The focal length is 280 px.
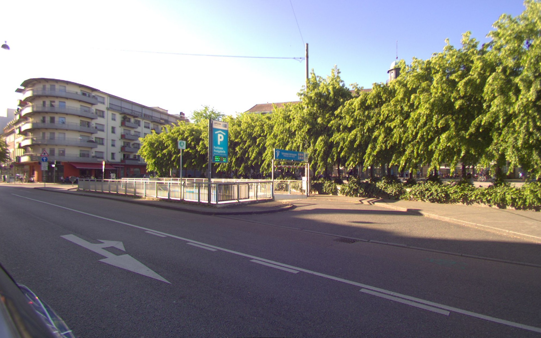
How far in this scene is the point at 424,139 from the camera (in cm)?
1369

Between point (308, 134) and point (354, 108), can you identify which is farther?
point (308, 134)

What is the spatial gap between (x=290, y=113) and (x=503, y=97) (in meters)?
13.9

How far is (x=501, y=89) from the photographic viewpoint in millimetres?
10378

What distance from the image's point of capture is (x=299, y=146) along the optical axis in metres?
21.0

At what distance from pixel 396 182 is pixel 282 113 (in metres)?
10.4

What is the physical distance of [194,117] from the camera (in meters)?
49.3

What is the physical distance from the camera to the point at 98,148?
5772cm

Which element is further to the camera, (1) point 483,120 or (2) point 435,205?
(2) point 435,205

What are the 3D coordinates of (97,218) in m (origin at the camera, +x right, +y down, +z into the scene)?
(-5.93, 1.73, 9.85)

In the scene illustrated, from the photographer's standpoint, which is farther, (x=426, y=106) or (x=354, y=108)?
(x=354, y=108)

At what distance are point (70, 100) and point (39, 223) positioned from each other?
5434 cm

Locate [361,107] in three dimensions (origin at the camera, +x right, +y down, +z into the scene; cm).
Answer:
(567, -350, 1669)

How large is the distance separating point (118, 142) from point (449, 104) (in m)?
65.2

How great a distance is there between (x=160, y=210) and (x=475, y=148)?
45.8 feet

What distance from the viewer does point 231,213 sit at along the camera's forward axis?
1113 centimetres

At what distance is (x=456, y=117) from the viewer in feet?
40.0

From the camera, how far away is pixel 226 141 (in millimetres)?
14029

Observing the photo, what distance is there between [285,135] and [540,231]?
1583 centimetres

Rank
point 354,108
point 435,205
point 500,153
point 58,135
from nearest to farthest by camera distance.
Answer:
1. point 500,153
2. point 435,205
3. point 354,108
4. point 58,135

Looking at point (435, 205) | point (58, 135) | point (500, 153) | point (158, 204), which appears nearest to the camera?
point (500, 153)

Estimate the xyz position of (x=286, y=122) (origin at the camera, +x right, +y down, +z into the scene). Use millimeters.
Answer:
(1556, -3500, 22163)

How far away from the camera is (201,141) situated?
3136 centimetres
